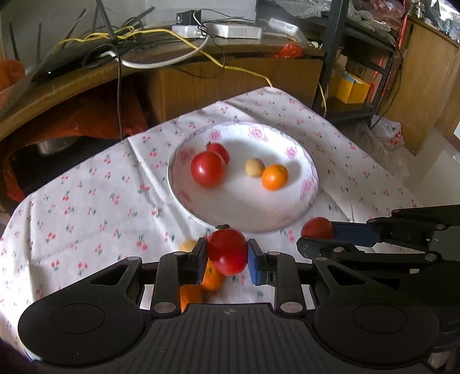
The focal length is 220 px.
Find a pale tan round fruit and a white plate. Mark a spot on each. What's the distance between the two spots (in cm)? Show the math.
Pale tan round fruit: pixel (254, 167), depth ~ 26.2 cm
White plate: pixel (244, 213), depth ~ 24.4 cm
Offset across the image ~ 5.6 cm
Depth offset = 26.2 - 24.4 = 1.8 cm
Total distance = sqrt(offset across the image**2 + depth offset**2) = sqrt(5.6**2 + 1.8**2) = 5.9 cm
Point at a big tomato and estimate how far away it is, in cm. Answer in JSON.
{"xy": [208, 169], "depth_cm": 23.8}
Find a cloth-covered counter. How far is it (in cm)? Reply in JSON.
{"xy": [86, 207], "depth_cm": 24.0}
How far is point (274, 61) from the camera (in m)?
0.404
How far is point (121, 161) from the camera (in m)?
0.289
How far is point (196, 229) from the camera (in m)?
0.235
